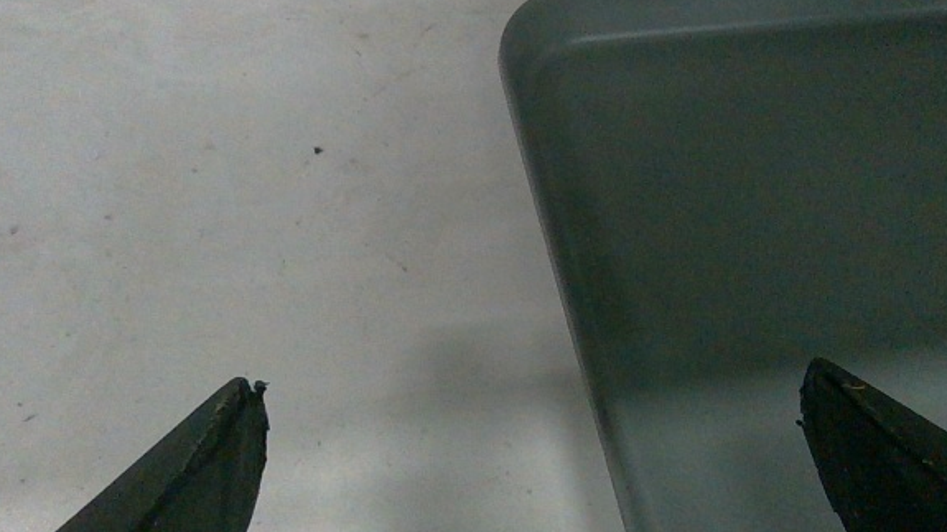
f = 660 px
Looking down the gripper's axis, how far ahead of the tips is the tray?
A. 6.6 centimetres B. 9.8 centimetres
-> B
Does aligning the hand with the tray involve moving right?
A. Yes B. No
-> A
